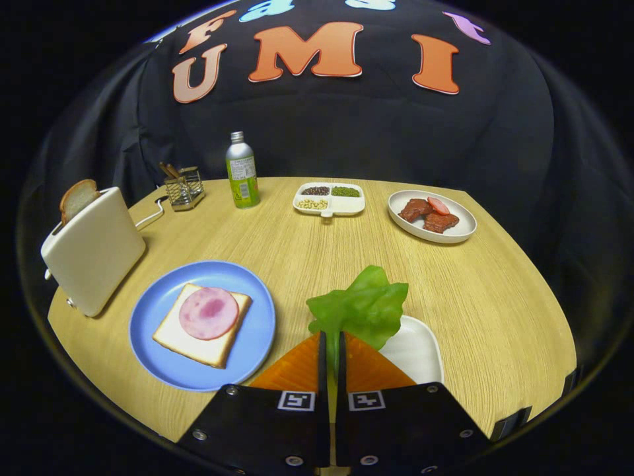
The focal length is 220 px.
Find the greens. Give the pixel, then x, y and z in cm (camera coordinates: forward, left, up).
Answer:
(364, 307), at (15.2, -3.5, -6.0)

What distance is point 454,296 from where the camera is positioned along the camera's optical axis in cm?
25.8

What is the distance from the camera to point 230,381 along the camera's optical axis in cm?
16.1

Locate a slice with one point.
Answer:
[78, 198]

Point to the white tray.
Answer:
(417, 350)

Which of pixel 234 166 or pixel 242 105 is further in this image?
pixel 242 105

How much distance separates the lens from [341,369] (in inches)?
3.54

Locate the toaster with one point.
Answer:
(93, 249)

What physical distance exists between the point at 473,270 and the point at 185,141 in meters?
1.115

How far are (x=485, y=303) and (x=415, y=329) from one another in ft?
0.474

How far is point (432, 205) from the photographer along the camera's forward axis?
419 millimetres

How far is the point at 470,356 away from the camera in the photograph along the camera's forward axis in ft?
0.565

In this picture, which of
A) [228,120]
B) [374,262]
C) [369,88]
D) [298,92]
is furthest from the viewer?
[228,120]

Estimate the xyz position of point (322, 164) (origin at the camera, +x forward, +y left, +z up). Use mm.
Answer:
(705, -16, 290)

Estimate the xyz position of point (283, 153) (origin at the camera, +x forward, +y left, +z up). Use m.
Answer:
(0.706, 0.121, 0.340)

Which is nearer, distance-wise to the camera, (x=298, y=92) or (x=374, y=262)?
(x=374, y=262)

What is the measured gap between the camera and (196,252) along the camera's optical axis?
35.9 centimetres

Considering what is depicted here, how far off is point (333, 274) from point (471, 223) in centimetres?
33.2

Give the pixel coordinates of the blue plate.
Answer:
[150, 346]

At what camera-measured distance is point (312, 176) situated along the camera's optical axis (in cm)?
74.1

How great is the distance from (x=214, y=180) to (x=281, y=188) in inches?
12.18

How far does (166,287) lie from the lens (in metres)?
0.250
